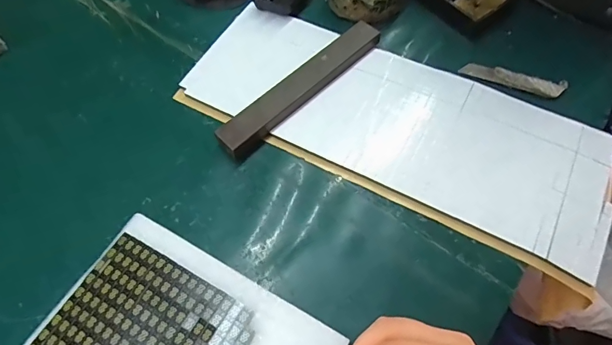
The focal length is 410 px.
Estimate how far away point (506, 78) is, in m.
0.43
